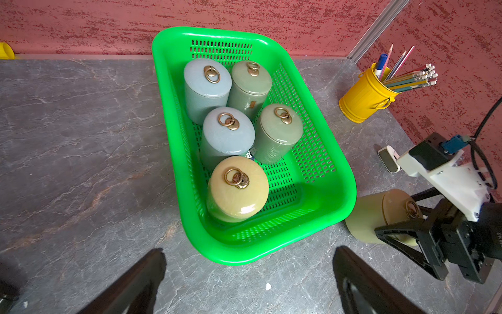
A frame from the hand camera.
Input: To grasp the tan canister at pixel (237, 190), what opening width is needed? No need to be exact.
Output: 0.08 meters wide.
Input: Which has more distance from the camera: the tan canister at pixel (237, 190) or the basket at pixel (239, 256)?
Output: I think the tan canister.
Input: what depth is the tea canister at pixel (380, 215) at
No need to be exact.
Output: It's about 0.28 meters away.
